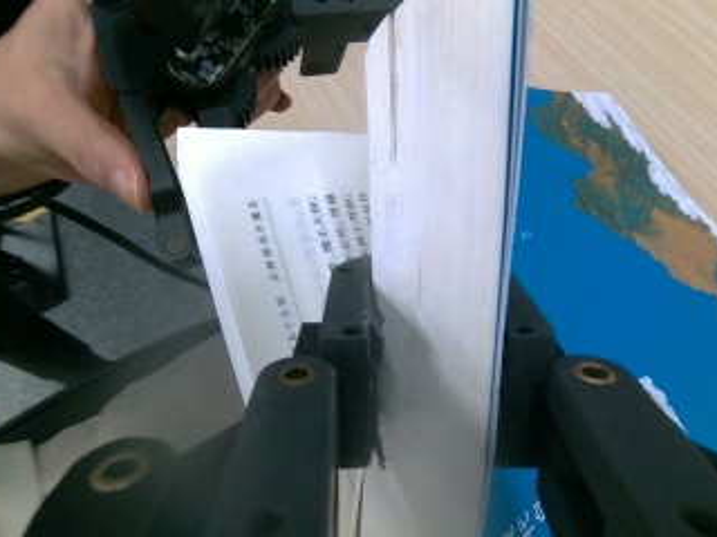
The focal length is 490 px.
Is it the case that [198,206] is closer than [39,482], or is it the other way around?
[198,206]

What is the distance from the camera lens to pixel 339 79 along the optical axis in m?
0.377

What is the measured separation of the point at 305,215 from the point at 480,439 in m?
0.095

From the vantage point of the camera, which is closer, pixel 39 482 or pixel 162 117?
pixel 162 117

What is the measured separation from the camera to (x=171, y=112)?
0.179 m

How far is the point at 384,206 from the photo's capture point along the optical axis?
90mm

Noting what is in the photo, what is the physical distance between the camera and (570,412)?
0.065 meters

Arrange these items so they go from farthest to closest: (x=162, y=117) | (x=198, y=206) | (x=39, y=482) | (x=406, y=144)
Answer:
(x=39, y=482) → (x=162, y=117) → (x=198, y=206) → (x=406, y=144)

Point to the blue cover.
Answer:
(630, 291)

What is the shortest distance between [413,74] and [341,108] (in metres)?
0.302

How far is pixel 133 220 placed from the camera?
129.8 centimetres

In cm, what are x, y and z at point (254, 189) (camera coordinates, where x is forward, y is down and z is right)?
(15.3, -2.5, -3.2)

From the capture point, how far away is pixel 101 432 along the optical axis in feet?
1.241

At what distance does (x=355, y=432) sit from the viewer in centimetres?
8.3

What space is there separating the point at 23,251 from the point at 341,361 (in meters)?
1.563

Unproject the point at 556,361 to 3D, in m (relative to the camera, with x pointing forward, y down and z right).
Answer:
(0.078, 0.015, 0.032)

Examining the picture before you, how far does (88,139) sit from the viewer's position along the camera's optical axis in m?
0.184

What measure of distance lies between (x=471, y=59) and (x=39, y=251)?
1.540m
